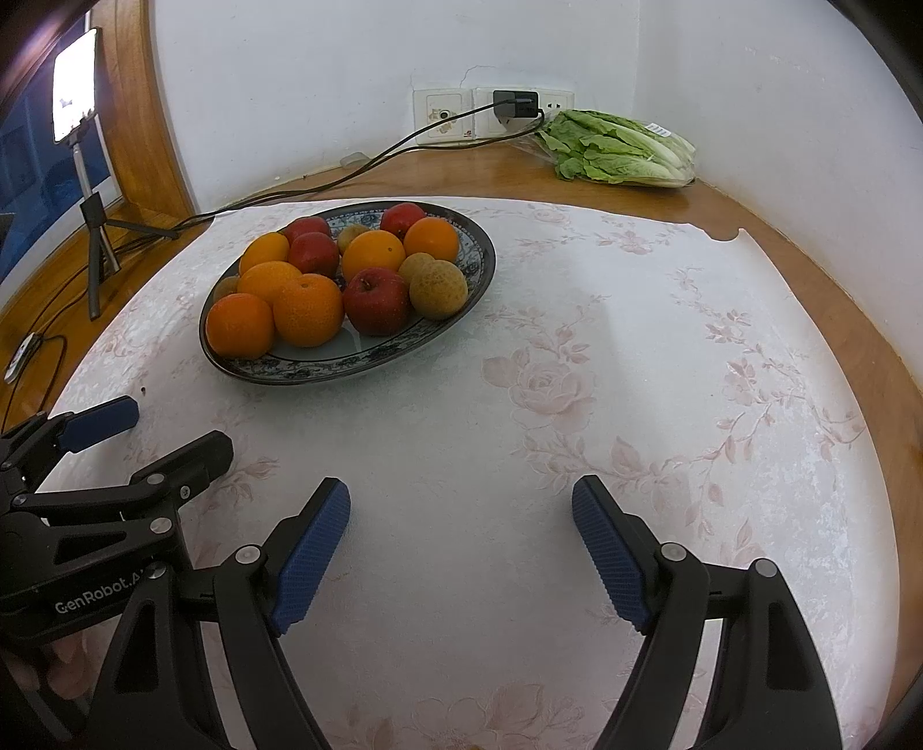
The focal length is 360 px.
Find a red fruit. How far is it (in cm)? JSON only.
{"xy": [376, 297], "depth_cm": 14.3}
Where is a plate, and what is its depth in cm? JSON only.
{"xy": [351, 352], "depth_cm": 15.7}
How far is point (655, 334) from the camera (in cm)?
16.8
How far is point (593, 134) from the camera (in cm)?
32.6
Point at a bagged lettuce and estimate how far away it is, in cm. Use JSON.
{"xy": [600, 147], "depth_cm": 31.0}
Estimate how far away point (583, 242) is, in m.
0.227
